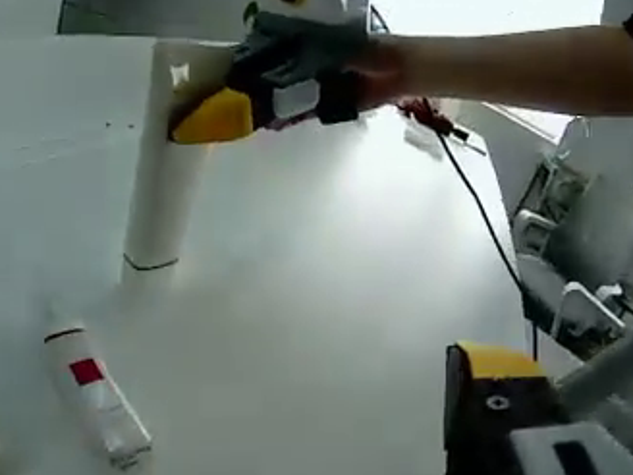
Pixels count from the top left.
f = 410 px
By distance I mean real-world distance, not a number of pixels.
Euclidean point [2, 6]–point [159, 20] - 1.22 m
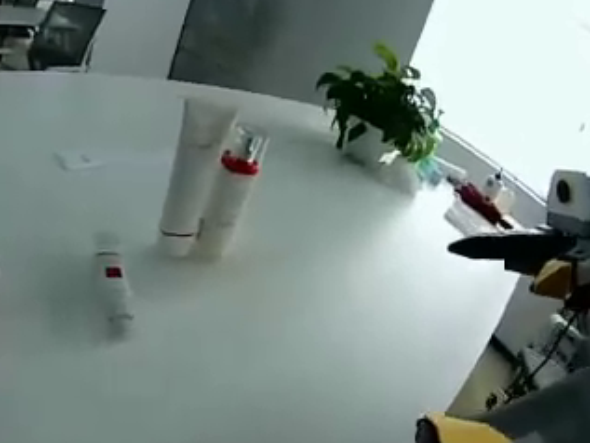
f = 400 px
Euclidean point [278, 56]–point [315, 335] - 3.06 m
